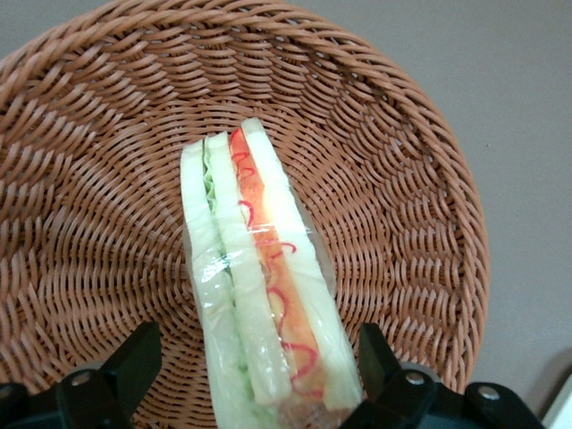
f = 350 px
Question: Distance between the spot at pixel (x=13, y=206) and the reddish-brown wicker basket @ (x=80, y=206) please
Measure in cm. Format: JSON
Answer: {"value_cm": 3.1}

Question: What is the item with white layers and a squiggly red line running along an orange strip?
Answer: It is a sandwich in clear plastic wrapping.

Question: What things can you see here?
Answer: A wicker basket, a wrapped sandwich, black gripper fingers, a grey surface

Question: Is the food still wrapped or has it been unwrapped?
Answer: Still wrapped

